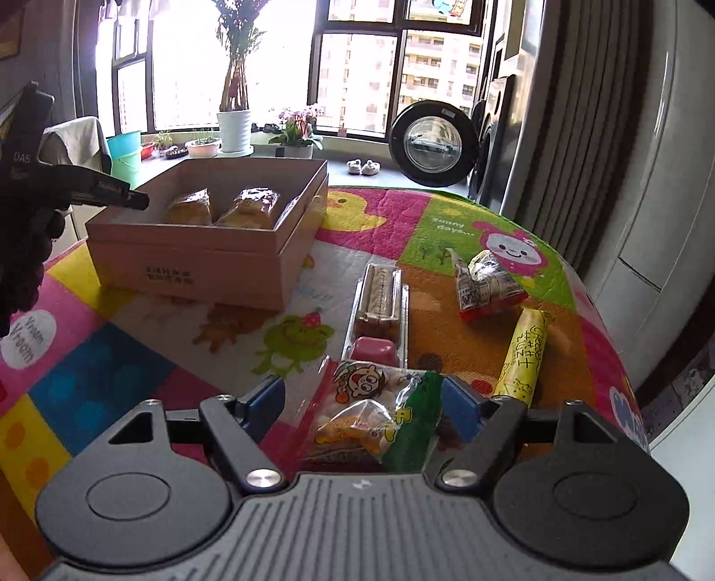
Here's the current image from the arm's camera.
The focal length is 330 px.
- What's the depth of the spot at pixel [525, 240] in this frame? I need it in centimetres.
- roughly 40.4 cm
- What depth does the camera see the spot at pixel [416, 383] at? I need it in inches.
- roughly 7.0 in
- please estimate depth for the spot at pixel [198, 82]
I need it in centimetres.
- roughly 249.0 cm
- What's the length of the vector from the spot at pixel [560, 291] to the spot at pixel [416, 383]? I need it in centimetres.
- roughly 23.8 cm
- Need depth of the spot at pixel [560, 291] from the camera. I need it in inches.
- roughly 12.5 in
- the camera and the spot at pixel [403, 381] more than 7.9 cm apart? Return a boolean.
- true
